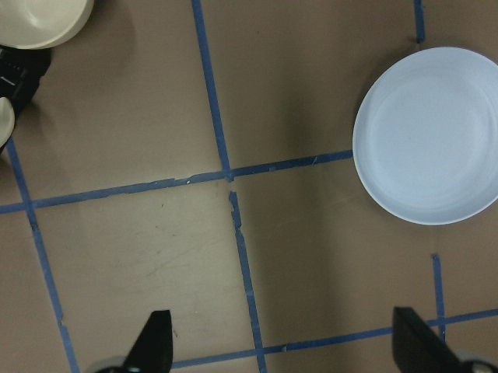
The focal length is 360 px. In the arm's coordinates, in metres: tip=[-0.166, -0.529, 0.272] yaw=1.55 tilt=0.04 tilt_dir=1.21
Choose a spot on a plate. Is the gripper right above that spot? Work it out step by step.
Plate: at (426, 134)
Where the gripper would land: (254, 206)
Offset right in the picture ≈ 0.204 m
Offset up in the picture ≈ 0.082 m
Picture right, in the arm's axes = (cos(yaw), sin(yaw)) = (cos(1.55), sin(1.55)) = (0.021, 1.000)
Picture up, in the arm's axes = (-sin(yaw), cos(yaw)) = (-1.000, 0.021)
Move = offset right × picture right + offset up × picture up = 0.204 × (0.021, 1.000) + 0.082 × (-1.000, 0.021) = (-0.078, 0.206) m
New position = tip + move = (-0.166, -0.529) + (-0.078, 0.206) = (-0.244, -0.323) m
Length of the move = √((-0.078)² + 0.206²) = 0.220 m
Lined up (within 0.02 m)? 0.220 ≥ 0.02, so no
